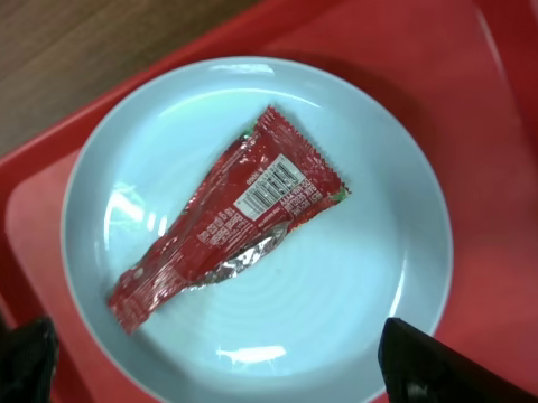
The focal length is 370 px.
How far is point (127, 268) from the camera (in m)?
0.20
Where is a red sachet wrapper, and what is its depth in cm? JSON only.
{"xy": [271, 184], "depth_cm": 17.2}
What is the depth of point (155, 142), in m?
0.18
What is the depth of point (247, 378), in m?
0.20
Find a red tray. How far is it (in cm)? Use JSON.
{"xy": [461, 62], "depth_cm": 15.7}
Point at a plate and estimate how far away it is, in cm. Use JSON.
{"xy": [267, 337], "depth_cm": 19.6}
